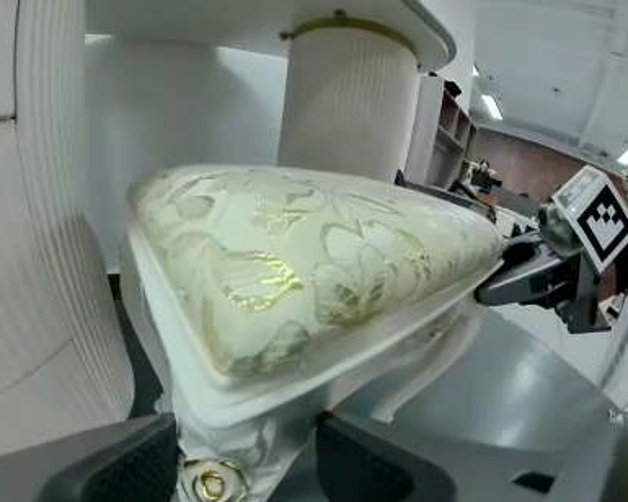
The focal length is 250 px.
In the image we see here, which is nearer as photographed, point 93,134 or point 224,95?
point 93,134

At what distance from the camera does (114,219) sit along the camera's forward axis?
0.531 m

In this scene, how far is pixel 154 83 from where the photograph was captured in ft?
1.613

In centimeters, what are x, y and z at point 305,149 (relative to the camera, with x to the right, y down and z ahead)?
(-1.1, -20.2, 49.0)

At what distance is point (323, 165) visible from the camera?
48.8 centimetres

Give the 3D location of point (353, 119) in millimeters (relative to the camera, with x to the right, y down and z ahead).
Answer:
(80, -244, 457)

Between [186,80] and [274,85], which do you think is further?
[274,85]

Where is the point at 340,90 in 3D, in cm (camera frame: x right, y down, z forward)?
(5.9, -29.5, 43.8)

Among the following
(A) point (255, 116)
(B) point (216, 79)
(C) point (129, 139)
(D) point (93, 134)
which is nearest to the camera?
(D) point (93, 134)

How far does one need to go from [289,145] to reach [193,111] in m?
0.327

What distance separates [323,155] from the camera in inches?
18.94

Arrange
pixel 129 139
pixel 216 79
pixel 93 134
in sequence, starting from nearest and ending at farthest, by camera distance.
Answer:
1. pixel 93 134
2. pixel 129 139
3. pixel 216 79

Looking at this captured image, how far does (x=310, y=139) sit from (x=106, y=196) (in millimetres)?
525

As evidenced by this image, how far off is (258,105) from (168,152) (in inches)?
12.74

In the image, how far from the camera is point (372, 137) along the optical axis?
1.568ft

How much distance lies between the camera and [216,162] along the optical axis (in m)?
0.698

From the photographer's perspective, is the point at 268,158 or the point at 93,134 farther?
the point at 268,158

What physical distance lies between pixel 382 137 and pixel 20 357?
0.627 metres

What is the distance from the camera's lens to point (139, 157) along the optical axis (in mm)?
531

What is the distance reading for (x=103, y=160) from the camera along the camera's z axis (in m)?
0.465

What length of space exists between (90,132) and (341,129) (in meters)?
0.571

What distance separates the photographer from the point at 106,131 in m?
0.449

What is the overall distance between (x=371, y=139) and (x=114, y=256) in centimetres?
71.1
